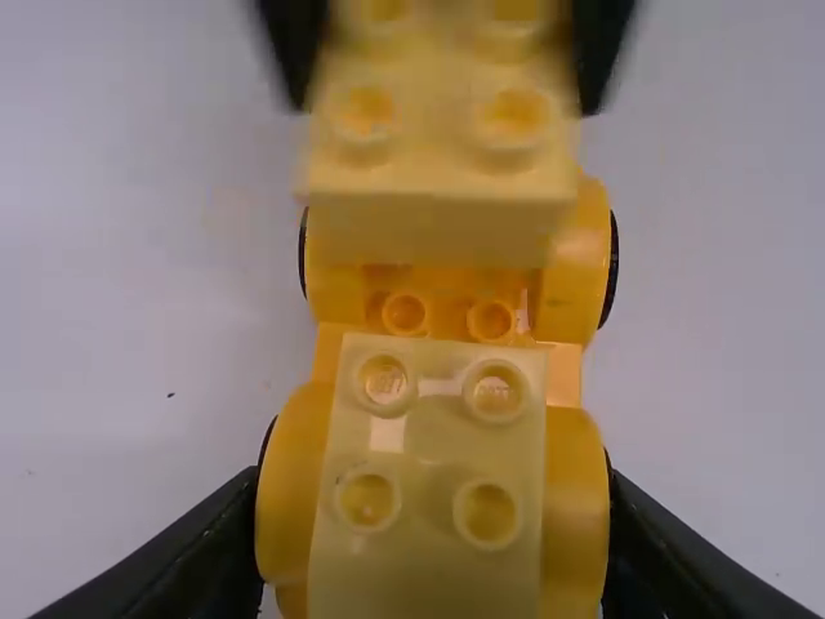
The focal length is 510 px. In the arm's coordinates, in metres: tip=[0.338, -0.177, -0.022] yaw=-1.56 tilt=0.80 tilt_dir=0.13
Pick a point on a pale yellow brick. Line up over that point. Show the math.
Pale yellow brick: pixel (438, 471)
Going straight down, the gripper lands at: (426, 497)
Offset right in the image ≈ 0.005 m
Offset up in the image ≈ 0.004 m
Image right, in the arm's axes = (cos(yaw), sin(yaw)) = (cos(-1.56), sin(-1.56)) = (0.011, -1.000)
Image up, in the arm's axes = (-sin(yaw), cos(yaw)) = (1.000, 0.011)
Move = offset right × image right + offset up × image up = 0.005 × (0.011, -1.000) + 0.004 × (1.000, 0.011) = (0.004, -0.005) m
Goal = tip + move = (0.338, -0.177) + (0.004, -0.005) = (0.342, -0.182) m
Length of the move = √(0.004² + (-0.005)²) = 0.006 m
Already lined up (within 0.02 m)? 0.006 < 0.02, so yes
